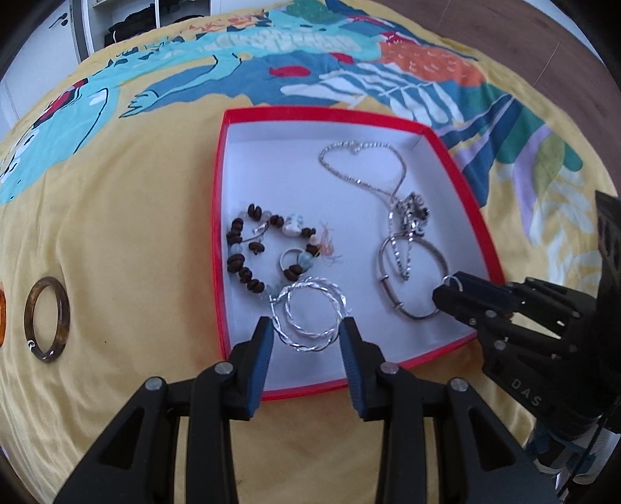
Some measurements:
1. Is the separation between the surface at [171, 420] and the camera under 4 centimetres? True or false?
false
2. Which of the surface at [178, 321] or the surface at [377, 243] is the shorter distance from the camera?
surface at [178, 321]
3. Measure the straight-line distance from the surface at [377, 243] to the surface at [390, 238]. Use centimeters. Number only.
1.2
